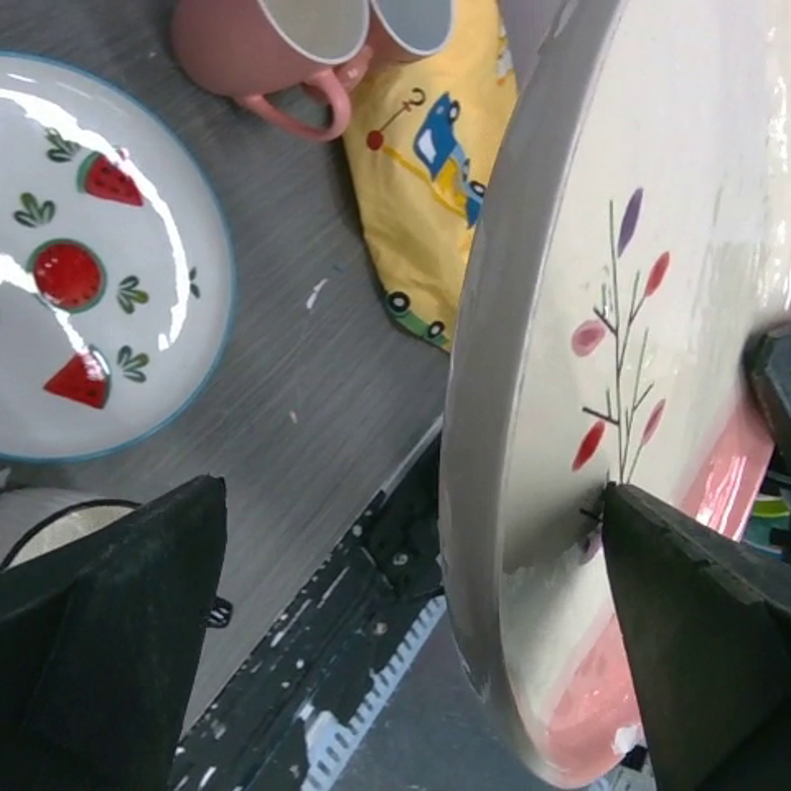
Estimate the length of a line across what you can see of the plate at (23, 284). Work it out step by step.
Real size ≈ 20.3 cm
Opposite edges: (16, 55), (16, 458)
Size in the image = 458 - 55 = 403 px
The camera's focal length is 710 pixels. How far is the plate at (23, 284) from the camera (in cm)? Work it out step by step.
Depth = focal length × real size / size in the image = 710 × 20.3 / 403 = 35.8 cm
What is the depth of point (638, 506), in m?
0.119
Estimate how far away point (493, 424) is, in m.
0.100
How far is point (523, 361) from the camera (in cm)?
9.7
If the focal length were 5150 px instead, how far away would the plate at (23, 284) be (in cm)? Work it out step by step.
Depth = focal length × real size / size in the image = 5150 × 20.3 / 403 = 259.4 cm
